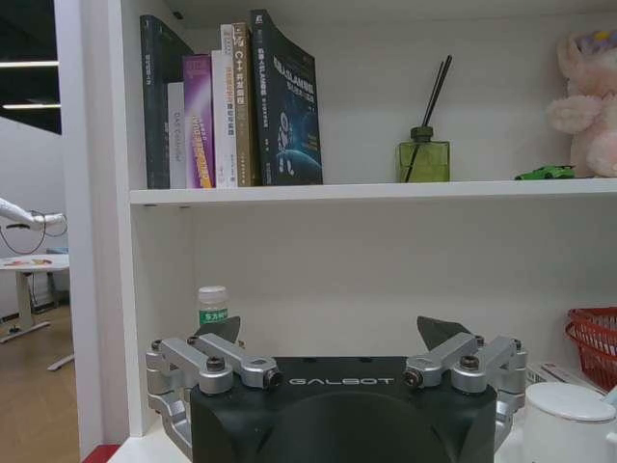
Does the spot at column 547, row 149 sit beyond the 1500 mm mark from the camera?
no

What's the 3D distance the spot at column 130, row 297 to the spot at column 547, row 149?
Straight line: 753 mm.

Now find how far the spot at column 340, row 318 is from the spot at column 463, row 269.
Straight line: 254 mm.

